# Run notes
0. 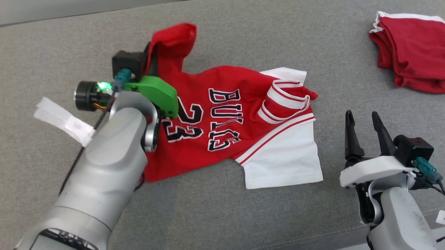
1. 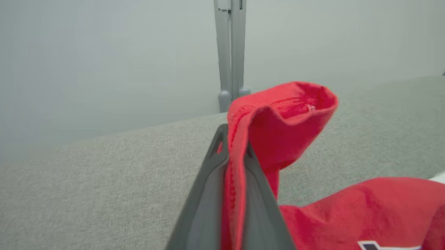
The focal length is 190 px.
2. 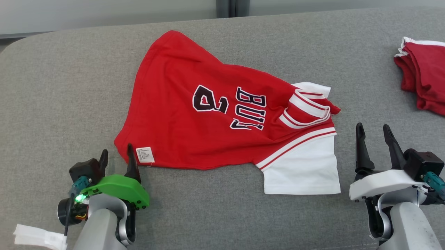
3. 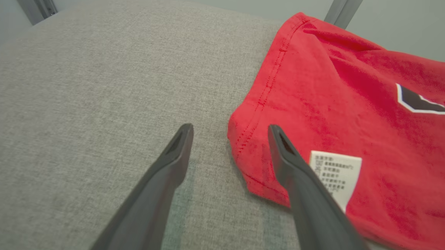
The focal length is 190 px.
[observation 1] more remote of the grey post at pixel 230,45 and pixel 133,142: grey post at pixel 230,45
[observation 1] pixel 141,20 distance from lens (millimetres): 426
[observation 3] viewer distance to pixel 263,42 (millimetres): 231
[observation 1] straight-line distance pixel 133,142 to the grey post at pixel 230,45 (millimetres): 371
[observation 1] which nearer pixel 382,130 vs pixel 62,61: pixel 382,130
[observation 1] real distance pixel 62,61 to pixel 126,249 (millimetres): 498
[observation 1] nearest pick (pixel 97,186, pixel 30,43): pixel 97,186
